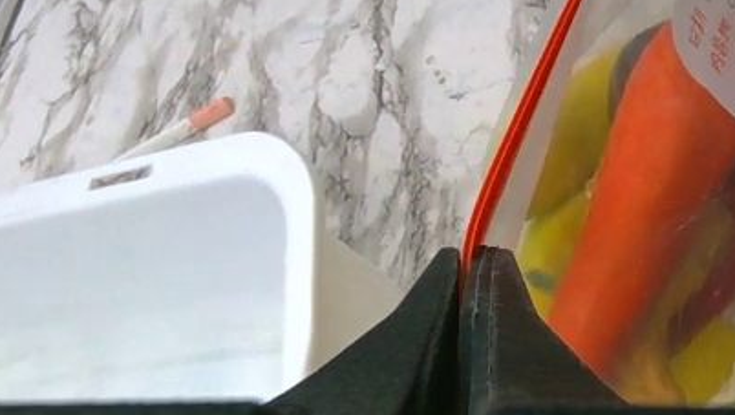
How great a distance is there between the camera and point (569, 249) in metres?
0.200

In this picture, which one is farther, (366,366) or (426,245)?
(426,245)

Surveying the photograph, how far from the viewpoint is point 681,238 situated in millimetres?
214

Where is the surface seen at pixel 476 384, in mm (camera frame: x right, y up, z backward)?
(12, -19, -85)

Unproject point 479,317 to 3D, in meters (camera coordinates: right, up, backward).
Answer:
(0.015, -0.015, -0.106)

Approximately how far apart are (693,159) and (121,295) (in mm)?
394

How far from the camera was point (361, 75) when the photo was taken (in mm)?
539

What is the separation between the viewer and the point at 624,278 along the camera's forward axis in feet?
0.674

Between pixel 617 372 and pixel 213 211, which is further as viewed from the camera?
pixel 213 211

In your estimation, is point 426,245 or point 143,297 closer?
point 426,245

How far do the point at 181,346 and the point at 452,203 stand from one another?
0.198 meters

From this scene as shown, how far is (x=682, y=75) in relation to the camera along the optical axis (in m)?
0.199

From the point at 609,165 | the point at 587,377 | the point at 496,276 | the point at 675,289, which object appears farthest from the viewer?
the point at 675,289

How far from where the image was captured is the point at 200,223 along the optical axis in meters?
0.415

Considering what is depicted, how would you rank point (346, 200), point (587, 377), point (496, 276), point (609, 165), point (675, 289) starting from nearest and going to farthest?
point (587, 377) → point (496, 276) → point (609, 165) → point (675, 289) → point (346, 200)

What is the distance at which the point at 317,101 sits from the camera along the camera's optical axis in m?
0.551

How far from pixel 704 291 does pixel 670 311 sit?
19 mm

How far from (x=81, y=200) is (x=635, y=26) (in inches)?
11.64

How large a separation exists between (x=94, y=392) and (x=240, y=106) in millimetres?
212

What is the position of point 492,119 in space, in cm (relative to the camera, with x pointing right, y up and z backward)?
(7.7, 5.3, -47.6)

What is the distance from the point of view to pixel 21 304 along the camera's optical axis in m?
0.536

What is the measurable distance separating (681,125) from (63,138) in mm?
568

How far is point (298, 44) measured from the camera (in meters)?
0.577
